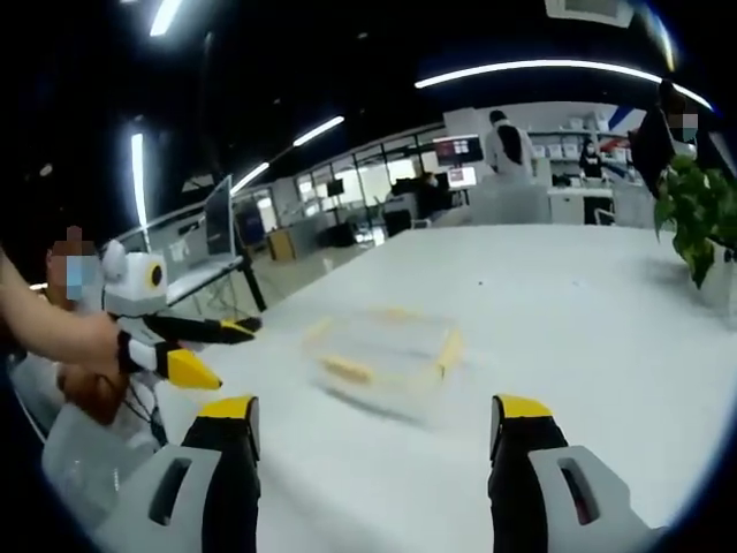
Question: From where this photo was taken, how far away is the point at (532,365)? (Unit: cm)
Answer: 24.1

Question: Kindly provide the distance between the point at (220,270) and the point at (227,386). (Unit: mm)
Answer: 375

